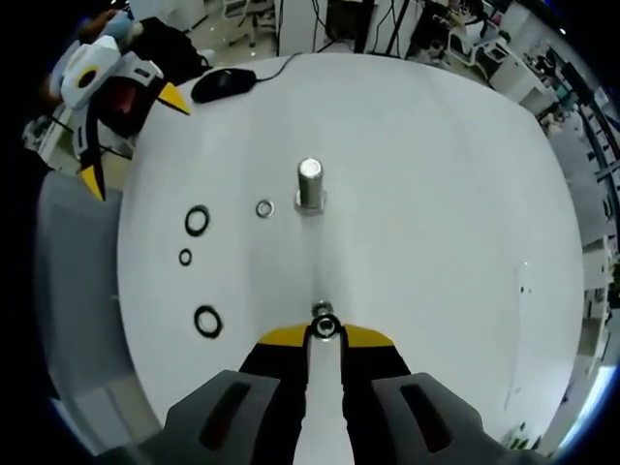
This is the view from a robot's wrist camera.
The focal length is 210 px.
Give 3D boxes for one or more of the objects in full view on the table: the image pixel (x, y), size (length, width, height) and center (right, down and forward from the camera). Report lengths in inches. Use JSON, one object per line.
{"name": "silver metal bolt", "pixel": [310, 201], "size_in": [1.1, 0.8, 2.6], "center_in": [0.0, -1.4, 6.9]}

